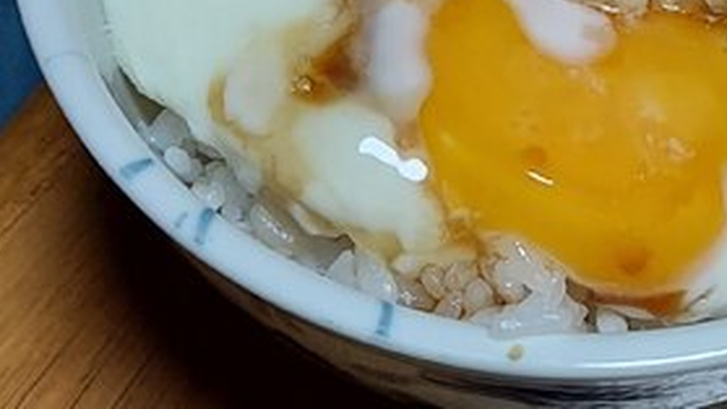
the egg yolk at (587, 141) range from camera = 307mm
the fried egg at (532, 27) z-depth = 314mm
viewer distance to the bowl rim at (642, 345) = 281mm
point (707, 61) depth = 316mm
